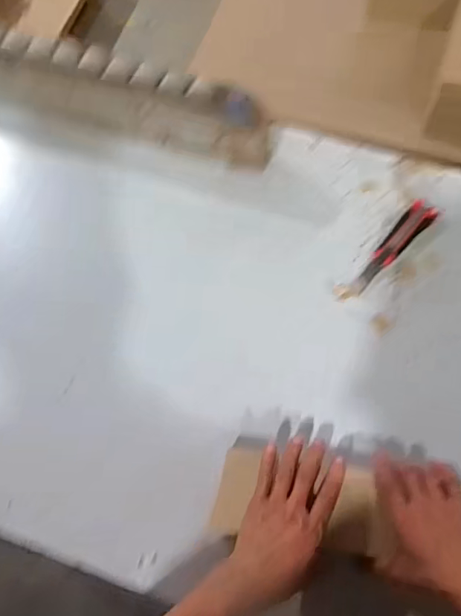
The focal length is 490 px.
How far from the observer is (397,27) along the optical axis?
1.889 meters

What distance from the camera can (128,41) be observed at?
2.205 m

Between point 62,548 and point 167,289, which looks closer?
point 62,548

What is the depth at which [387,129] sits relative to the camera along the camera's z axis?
2147 millimetres

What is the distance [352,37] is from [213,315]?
204.5cm

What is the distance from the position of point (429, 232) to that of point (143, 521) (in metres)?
0.594

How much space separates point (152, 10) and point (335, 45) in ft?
2.756

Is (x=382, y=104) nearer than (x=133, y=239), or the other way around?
(x=133, y=239)

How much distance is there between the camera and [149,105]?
0.739m

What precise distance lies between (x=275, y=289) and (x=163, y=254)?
0.593 ft

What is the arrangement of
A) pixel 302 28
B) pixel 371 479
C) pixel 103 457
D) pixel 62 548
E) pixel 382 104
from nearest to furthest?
1. pixel 371 479
2. pixel 62 548
3. pixel 103 457
4. pixel 382 104
5. pixel 302 28

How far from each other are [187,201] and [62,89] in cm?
24.6

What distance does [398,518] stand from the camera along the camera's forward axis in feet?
1.673

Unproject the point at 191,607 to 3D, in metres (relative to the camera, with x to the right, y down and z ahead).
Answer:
(-0.036, 0.276, 0.443)

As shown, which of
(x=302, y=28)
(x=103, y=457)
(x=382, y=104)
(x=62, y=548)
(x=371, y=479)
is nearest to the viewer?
(x=371, y=479)

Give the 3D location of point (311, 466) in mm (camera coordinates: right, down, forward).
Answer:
(92, 179, 541)

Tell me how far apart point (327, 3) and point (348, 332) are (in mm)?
2108

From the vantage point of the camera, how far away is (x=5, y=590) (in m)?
1.286

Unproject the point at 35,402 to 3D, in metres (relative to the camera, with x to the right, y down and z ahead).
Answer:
(-0.270, 0.131, 0.687)

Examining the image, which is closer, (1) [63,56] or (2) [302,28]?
(1) [63,56]

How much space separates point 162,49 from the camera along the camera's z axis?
2.263m

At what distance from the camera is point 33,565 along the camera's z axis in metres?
1.268

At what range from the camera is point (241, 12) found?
226.8 cm
